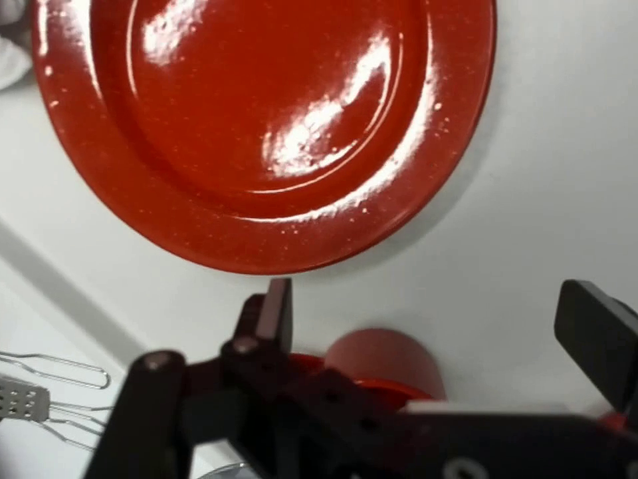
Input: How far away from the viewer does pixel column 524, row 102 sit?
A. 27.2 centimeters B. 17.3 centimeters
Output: A
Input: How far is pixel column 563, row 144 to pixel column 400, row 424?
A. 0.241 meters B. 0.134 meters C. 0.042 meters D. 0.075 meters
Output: A
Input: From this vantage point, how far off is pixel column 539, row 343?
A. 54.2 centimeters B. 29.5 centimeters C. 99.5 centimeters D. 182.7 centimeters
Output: B
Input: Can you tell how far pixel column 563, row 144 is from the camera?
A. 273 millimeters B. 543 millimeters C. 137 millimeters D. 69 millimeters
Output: A
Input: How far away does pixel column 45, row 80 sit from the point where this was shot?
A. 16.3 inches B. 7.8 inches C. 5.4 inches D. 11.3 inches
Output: D
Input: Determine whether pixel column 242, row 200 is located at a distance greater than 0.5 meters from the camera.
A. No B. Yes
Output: A
